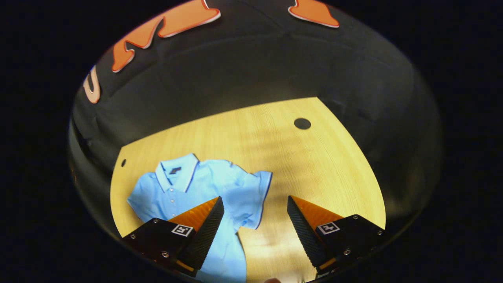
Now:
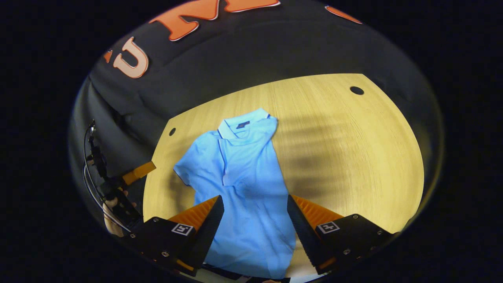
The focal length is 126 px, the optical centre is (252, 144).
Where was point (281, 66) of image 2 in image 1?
[220, 98]
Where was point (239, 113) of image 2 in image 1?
[176, 152]
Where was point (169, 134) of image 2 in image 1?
[121, 165]
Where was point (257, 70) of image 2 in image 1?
[195, 103]
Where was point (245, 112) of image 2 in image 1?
[179, 154]
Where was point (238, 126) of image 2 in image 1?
[171, 172]
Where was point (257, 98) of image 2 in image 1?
[193, 136]
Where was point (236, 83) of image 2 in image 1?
[176, 116]
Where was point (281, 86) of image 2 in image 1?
[218, 121]
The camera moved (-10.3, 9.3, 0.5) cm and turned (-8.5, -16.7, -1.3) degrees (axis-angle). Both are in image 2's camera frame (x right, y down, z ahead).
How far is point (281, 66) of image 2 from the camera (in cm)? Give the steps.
Match in image 1: (220, 98)
Lens distortion: too large to triangulate
Depth: about 38.5 cm
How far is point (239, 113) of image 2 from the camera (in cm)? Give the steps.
Match in image 1: (176, 152)
Lens distortion: too large to triangulate
Depth: about 42.6 cm
